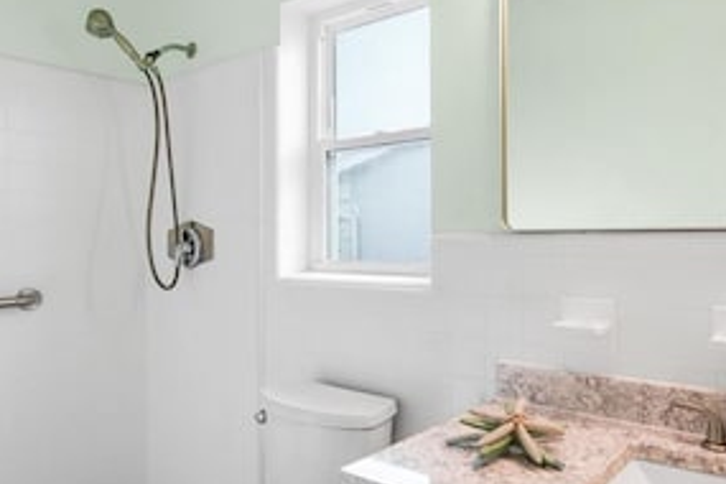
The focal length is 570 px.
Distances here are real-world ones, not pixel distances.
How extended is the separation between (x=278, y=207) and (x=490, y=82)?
2.74ft

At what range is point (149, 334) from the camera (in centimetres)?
243

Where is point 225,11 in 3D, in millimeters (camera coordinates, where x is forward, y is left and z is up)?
(2055, 449, 798)

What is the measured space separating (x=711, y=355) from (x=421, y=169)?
3.11 ft

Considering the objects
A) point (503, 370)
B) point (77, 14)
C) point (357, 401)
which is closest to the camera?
point (503, 370)

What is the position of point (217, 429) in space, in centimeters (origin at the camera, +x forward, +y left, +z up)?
(209, 48, -66)

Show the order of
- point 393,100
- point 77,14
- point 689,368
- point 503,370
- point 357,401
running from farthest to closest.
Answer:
point 77,14, point 393,100, point 357,401, point 503,370, point 689,368

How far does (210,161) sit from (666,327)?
162cm

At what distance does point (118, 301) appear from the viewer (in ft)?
7.79

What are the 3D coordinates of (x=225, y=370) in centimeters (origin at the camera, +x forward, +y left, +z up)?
(205, 45, -45)

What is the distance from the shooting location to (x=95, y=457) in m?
2.30

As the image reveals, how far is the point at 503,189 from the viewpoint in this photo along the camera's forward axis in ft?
4.19

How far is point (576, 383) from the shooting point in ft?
3.72

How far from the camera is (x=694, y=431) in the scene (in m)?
1.00

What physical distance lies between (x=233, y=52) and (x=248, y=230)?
0.62 meters

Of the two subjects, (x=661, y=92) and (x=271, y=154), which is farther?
(x=271, y=154)

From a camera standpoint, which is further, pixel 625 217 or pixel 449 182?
pixel 449 182

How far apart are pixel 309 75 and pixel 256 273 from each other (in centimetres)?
69

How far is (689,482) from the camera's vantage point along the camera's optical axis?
0.89 metres

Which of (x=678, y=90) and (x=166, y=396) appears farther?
(x=166, y=396)

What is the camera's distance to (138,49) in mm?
2426

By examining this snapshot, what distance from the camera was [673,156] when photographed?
103 cm

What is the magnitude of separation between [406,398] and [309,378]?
1.21ft
